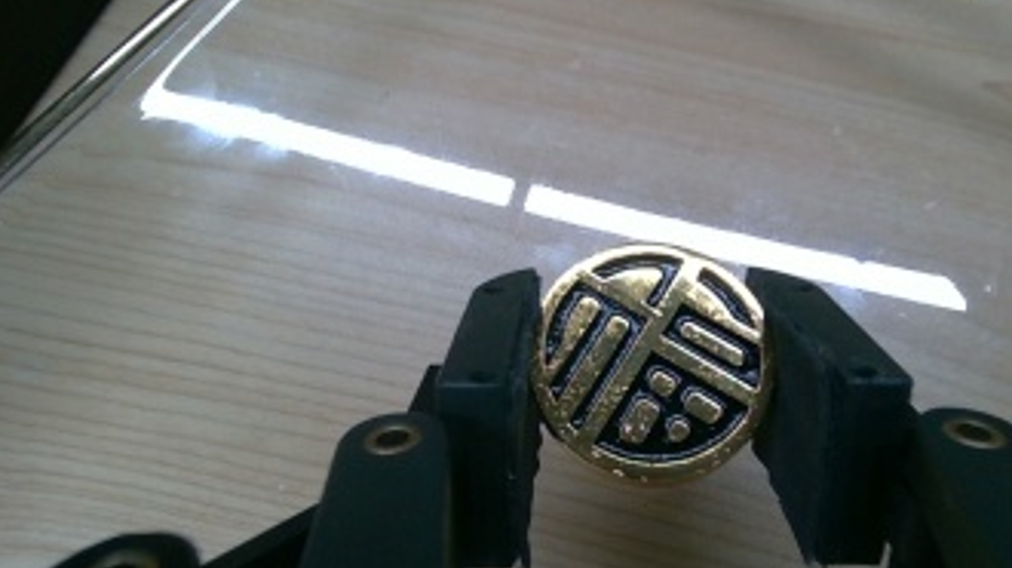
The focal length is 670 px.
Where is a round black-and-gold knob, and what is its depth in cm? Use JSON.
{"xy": [651, 369], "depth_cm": 8.1}
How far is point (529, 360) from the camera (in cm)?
8.0
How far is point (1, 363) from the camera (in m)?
0.141
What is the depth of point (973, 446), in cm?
6.4
